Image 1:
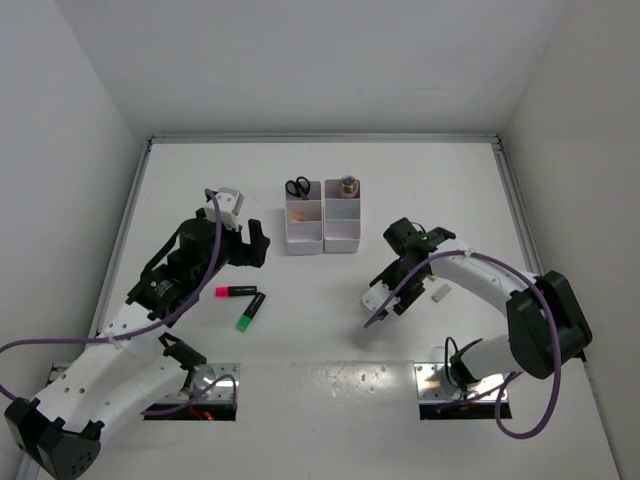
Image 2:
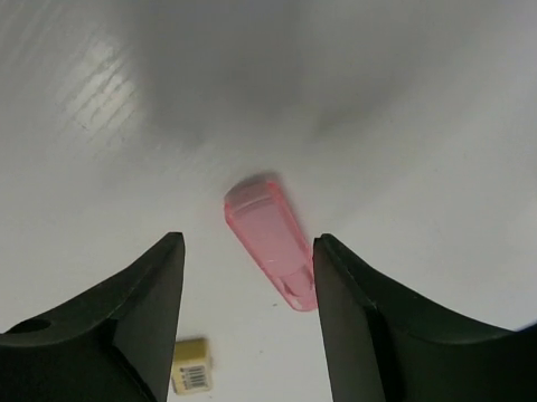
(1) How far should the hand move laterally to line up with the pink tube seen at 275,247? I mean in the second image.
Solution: To line the gripper up with the pink tube seen at 275,247, it needs to move 1.3 cm right.
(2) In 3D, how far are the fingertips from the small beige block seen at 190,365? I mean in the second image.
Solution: The distance from the fingertips to the small beige block seen at 190,365 is 12.9 cm.
